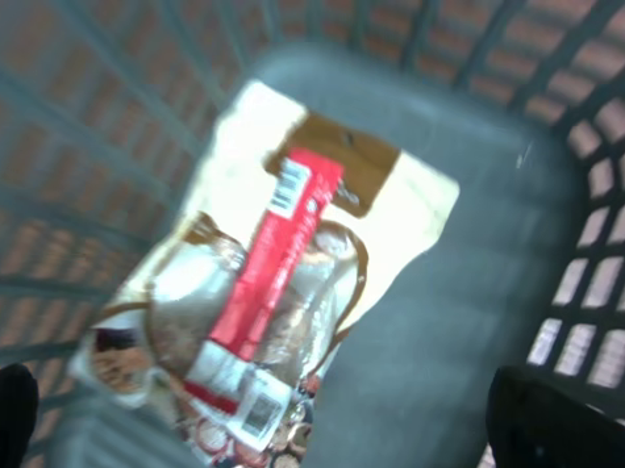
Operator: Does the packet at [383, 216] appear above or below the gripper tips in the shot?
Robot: above
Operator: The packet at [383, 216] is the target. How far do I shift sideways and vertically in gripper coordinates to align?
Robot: 7.7 cm to the right, 2.9 cm down
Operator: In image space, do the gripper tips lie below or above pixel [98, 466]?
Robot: above
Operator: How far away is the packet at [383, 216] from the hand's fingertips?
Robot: 18.5 cm
